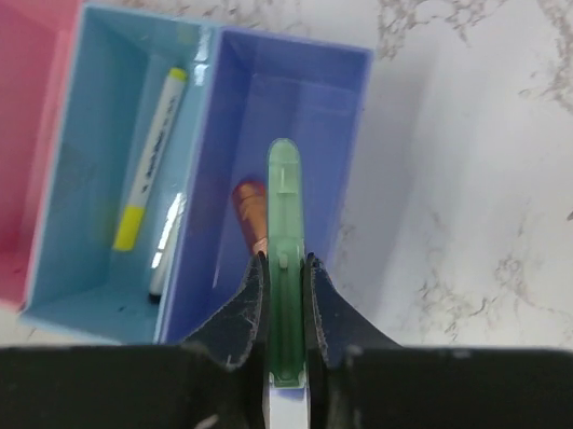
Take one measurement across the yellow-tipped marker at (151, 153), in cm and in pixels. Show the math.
True size: about 12.6 cm
Edges: (121, 250), (179, 68)
Size in pixels = sqrt((179 - 121)^2 + (250 - 68)^2) = 191 px
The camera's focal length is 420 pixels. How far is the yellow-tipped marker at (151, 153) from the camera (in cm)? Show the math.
Depth = focal length * true size / size in pixels = 420 * 12.6 / 191 = 27.7 cm
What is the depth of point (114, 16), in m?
0.214
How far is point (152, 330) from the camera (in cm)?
24.3
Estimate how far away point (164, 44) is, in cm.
24.7
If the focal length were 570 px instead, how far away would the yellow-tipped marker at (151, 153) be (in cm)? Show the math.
Depth = focal length * true size / size in pixels = 570 * 12.6 / 191 = 37.6 cm
